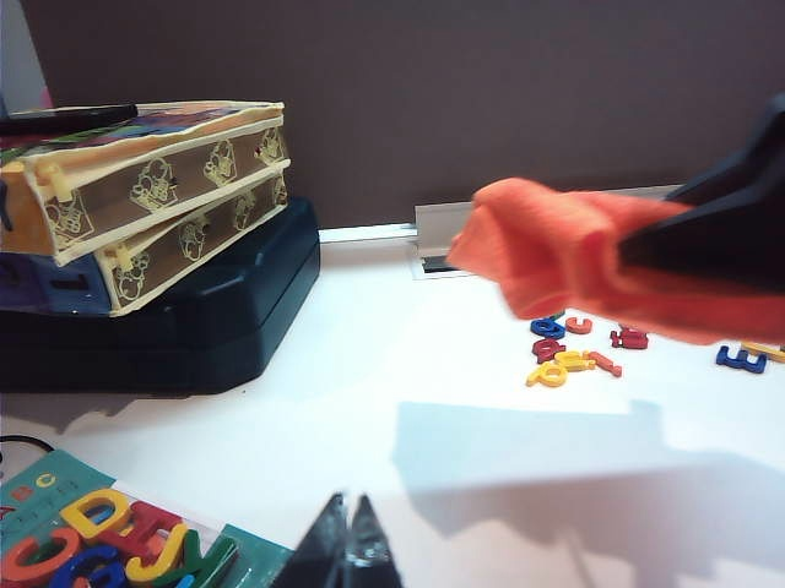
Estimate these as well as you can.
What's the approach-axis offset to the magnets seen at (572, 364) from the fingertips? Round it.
Roughly 30 cm ahead of the tips.

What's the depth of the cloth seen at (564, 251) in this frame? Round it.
It's about 23 cm away.

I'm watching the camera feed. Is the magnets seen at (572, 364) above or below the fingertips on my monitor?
The magnets seen at (572, 364) appears above the fingertips in the image.

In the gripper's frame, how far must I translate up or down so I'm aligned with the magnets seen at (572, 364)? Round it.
It's 18 cm down.

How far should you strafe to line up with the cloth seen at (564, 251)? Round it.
Should be 7 cm to the right.

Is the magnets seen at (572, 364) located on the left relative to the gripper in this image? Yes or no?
no

